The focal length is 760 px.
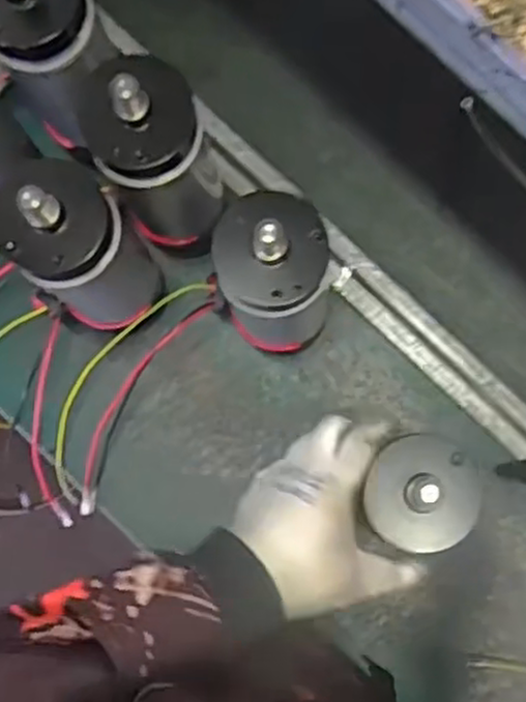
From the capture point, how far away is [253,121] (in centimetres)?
74.6

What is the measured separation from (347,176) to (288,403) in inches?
8.79

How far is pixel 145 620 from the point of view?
0.389 m

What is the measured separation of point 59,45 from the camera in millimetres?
587

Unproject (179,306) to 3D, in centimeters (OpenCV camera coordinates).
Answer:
(-7.4, -3.6, 71.8)

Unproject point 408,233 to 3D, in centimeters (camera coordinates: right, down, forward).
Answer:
(14.3, -11.0, 74.6)

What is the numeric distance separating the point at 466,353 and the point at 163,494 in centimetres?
31.4

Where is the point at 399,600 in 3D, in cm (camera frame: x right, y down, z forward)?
(12.8, 23.5, 68.4)

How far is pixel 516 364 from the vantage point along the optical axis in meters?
0.712

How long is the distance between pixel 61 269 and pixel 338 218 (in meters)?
0.298

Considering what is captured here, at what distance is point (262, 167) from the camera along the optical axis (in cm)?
75.0

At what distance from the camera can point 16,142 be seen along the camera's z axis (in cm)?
70.8

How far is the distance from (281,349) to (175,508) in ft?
0.601

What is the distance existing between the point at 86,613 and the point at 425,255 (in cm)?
48.5

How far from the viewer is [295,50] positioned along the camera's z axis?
0.848m

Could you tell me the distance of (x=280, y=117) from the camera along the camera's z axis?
29.46 inches

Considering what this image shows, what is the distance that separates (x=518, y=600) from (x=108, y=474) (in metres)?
0.399

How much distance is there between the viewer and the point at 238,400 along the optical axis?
720 mm
